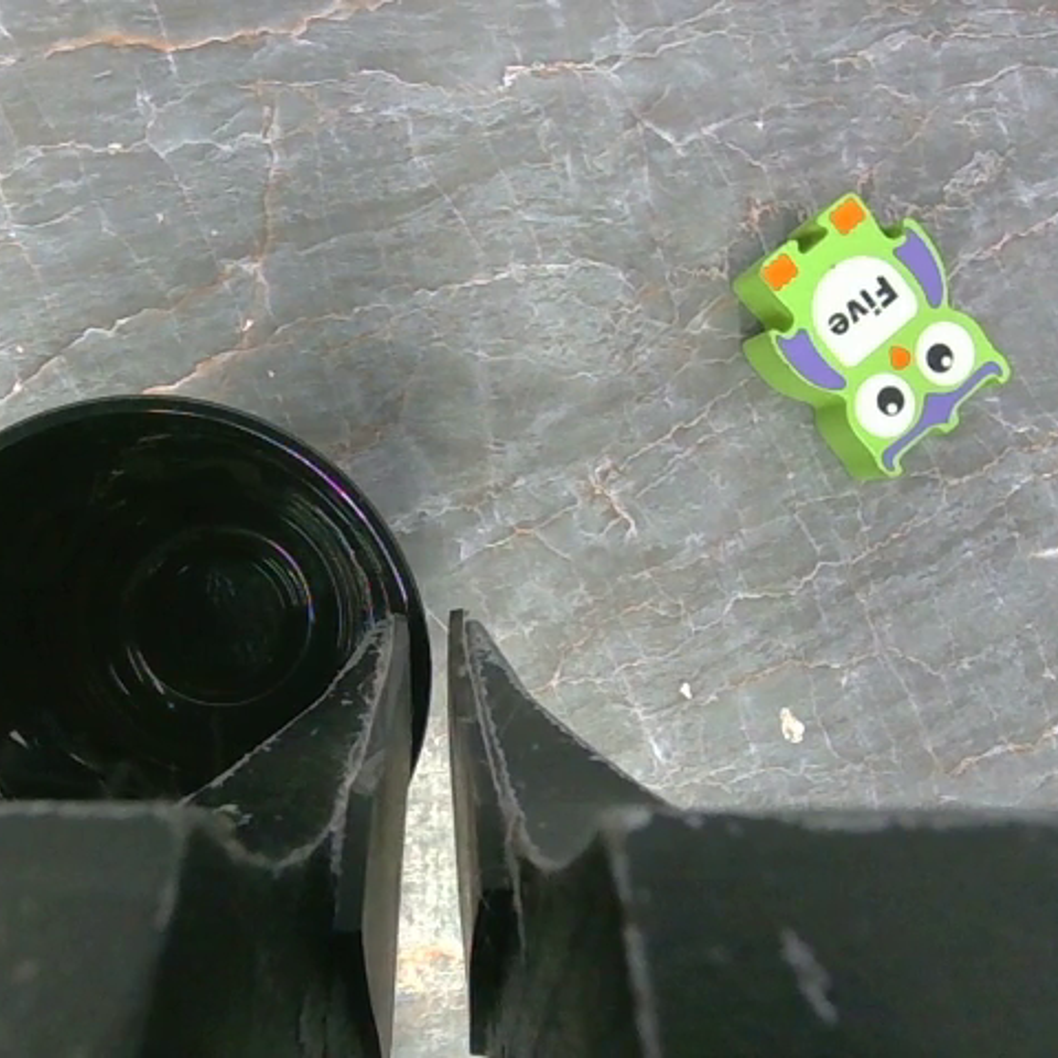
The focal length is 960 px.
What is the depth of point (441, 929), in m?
0.268
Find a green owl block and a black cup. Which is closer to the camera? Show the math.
Green owl block: pixel (867, 351), depth ~ 25.9 cm
Black cup: pixel (142, 571), depth ~ 21.1 cm
Depths: 21.1 < 25.9
Answer: black cup
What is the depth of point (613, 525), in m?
0.272
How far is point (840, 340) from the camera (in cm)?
25.8
